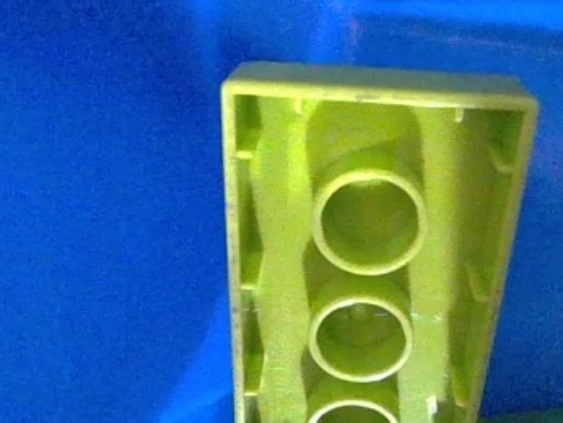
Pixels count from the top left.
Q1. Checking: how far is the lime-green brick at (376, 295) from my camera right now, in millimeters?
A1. Approximately 79 millimeters.

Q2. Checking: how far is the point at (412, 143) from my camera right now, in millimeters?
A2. Approximately 76 millimeters.

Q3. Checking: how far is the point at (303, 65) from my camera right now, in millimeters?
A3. Approximately 76 millimeters.

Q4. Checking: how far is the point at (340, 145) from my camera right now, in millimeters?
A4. Approximately 77 millimeters.

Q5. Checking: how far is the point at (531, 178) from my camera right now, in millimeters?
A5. Approximately 114 millimeters.

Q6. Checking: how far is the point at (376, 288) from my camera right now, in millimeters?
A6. Approximately 80 millimeters.

